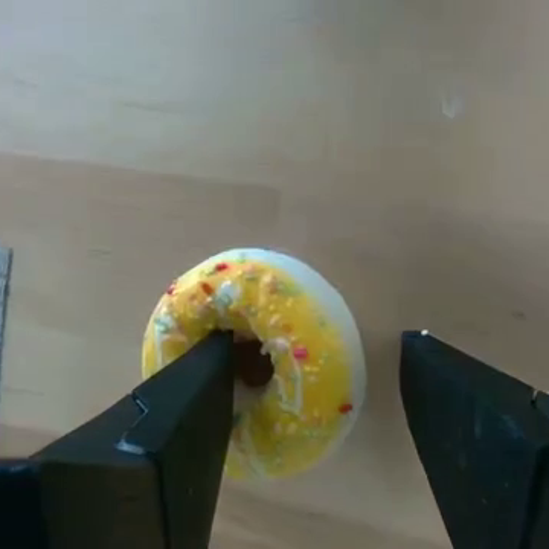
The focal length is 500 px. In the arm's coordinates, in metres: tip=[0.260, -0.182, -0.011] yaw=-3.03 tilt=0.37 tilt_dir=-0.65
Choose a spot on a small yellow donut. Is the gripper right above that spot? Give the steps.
Small yellow donut: at (252, 359)
Going straight down, the gripper lands at: (329, 359)
Gap right in the picture ≈ -0.013 m
Gap up in the picture ≈ 0.002 m
Picture right, in the arm's axes = (cos(yaw), sin(yaw)) = (cos(-3.03), sin(-3.03)) = (-0.994, -0.111)
Picture up, in the arm's axes = (-sin(yaw), cos(yaw)) = (0.111, -0.994)
Move = gap right × picture right + gap up × picture up = -0.013 × (-0.994, -0.111) + 0.002 × (0.111, -0.994) = (0.013, -0.001) m
Goal = tip + move = (0.260, -0.182) + (0.013, -0.001) = (0.273, -0.183) m
Length of the move = √(0.013² + (-0.001)²) = 0.013 m
Lined up (within 0.02 m)? 0.013 < 0.02, so yes
